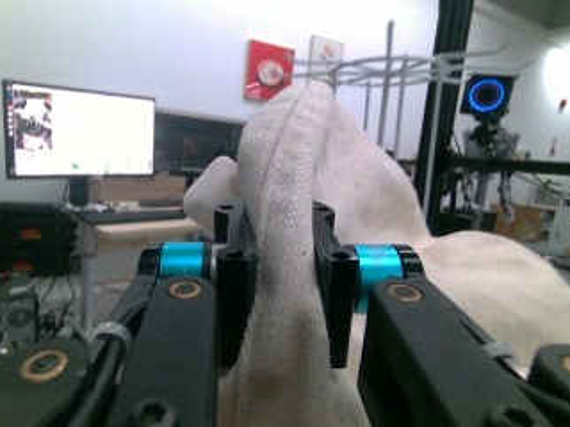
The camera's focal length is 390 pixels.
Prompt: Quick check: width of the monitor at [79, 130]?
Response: Approximately 0.38 m.

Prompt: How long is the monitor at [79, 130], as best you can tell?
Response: Approximately 0.60 m.

